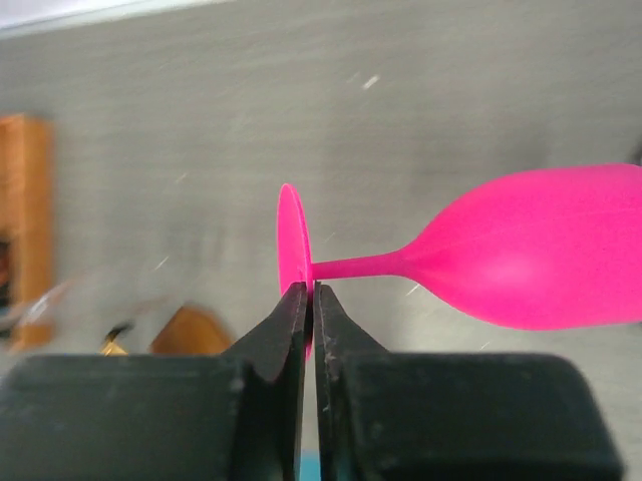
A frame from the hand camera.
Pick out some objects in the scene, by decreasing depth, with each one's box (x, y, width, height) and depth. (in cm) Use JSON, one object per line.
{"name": "wooden box", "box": [0, 115, 54, 233], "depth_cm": 57.9}
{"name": "brown wooden block", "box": [150, 306, 82, 49], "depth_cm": 49.1}

